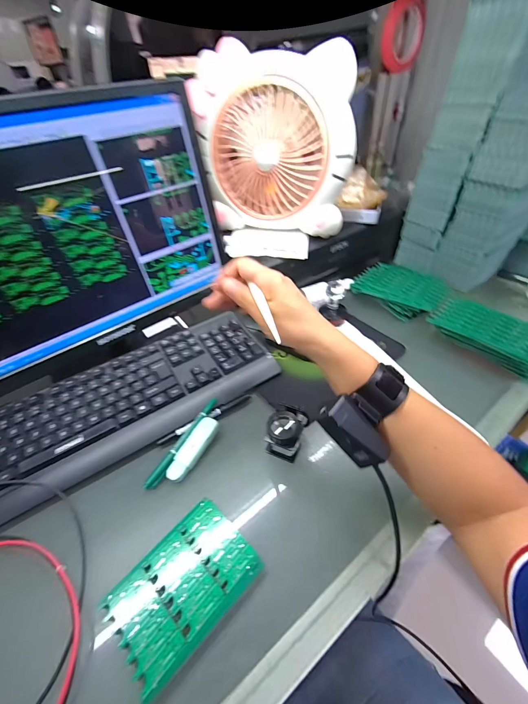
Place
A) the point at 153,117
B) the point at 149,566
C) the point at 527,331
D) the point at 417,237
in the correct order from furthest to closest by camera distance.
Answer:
the point at 417,237 > the point at 527,331 > the point at 153,117 > the point at 149,566

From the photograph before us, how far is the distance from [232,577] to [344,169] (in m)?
0.57

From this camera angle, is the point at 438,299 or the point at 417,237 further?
the point at 417,237

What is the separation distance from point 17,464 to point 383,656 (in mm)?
532

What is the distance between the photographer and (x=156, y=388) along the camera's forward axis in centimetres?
43.8

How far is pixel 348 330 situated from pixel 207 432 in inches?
12.53

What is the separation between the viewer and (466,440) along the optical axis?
266 millimetres

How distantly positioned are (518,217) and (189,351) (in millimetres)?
637

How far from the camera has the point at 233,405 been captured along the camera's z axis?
1.454 feet

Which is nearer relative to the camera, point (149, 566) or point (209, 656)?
point (209, 656)

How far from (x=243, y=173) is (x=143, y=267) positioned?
0.811 ft

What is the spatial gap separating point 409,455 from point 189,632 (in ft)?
0.81

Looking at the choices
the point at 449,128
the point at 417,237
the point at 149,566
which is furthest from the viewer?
the point at 417,237

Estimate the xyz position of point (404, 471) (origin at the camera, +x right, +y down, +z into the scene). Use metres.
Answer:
(0.134, 0.114, 0.289)

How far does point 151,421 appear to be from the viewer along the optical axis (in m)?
0.41

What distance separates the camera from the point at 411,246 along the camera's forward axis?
685 mm

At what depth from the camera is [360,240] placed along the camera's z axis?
24.50 inches

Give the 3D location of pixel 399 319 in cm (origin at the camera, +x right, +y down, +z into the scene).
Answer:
(26.2, -6.3, 58.7)

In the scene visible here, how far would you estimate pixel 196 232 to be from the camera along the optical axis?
0.49 metres

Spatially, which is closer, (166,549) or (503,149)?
(166,549)

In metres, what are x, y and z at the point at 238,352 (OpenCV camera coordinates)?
(-0.040, 0.000, 0.487)

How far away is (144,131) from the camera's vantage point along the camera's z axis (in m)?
0.39

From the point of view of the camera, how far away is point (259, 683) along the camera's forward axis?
9.87 inches
